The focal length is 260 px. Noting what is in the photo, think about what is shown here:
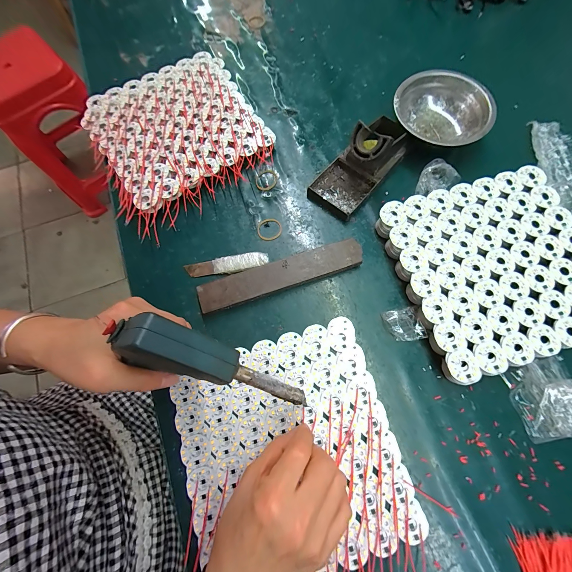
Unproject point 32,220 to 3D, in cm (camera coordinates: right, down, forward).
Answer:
(-108.5, -28.2, 110.2)

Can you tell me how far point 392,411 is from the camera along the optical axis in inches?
10.95

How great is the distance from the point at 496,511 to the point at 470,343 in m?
0.160

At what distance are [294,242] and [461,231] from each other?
0.658 ft

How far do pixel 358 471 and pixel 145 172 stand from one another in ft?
1.447

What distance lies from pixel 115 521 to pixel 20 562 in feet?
0.428

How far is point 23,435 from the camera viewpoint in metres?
0.210

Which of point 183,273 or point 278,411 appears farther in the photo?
point 183,273

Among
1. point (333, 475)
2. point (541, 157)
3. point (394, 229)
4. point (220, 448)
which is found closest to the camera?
point (333, 475)

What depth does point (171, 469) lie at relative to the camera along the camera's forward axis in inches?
10.44

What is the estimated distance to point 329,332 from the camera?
0.301 meters

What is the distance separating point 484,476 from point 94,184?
1.318 metres

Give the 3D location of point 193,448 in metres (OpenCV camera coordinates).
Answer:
(-0.096, 0.169, 0.268)

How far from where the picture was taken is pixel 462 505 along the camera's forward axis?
0.828 ft

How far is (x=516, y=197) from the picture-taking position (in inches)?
12.43

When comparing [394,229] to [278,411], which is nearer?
[278,411]

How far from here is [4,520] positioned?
16.8 centimetres

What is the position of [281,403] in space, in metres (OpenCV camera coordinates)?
(-0.005, 0.127, 0.280)

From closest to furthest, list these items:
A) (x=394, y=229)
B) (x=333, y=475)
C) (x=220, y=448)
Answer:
(x=333, y=475), (x=220, y=448), (x=394, y=229)

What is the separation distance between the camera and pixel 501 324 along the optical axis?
0.908ft

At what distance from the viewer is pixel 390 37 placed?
0.445 metres

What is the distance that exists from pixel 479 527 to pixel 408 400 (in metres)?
0.124
